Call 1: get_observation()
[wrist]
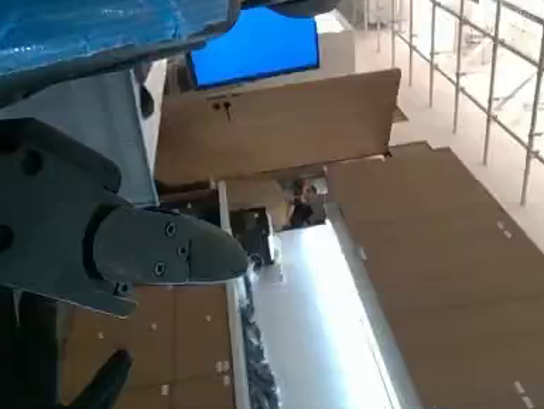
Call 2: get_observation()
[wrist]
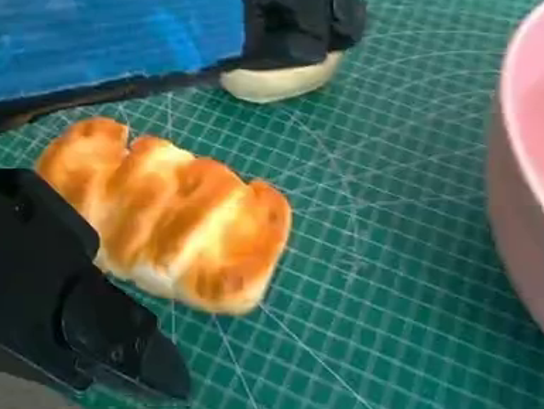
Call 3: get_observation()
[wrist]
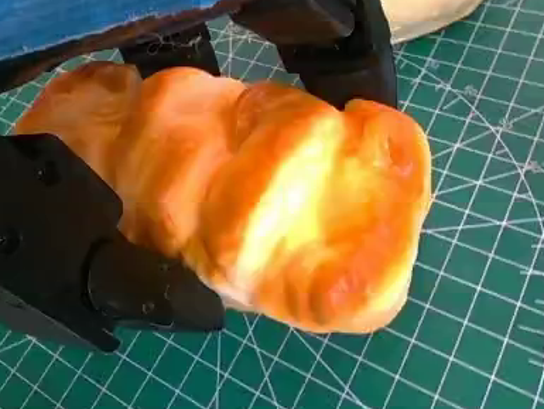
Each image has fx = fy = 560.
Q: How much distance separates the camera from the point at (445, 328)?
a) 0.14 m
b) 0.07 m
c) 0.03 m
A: a)
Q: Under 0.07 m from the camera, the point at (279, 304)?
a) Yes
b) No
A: b)
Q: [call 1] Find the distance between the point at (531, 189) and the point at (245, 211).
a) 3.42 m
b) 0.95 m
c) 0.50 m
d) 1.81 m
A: d)
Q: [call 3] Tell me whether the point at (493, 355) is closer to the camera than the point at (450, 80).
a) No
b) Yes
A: b)
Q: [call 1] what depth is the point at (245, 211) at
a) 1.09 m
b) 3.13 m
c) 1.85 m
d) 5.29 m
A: b)
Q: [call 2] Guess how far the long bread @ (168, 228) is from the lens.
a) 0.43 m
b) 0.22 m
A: b)
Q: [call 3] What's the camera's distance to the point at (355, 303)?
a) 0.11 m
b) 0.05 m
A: a)
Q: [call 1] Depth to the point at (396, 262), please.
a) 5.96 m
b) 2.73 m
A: b)
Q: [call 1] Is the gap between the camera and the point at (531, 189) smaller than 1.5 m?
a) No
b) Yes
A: a)
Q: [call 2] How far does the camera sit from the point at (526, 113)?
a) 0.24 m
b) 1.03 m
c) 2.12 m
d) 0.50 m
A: a)
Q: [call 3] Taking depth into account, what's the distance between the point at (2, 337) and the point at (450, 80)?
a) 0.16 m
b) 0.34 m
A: a)
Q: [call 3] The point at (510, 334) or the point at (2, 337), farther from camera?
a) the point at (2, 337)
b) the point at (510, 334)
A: a)
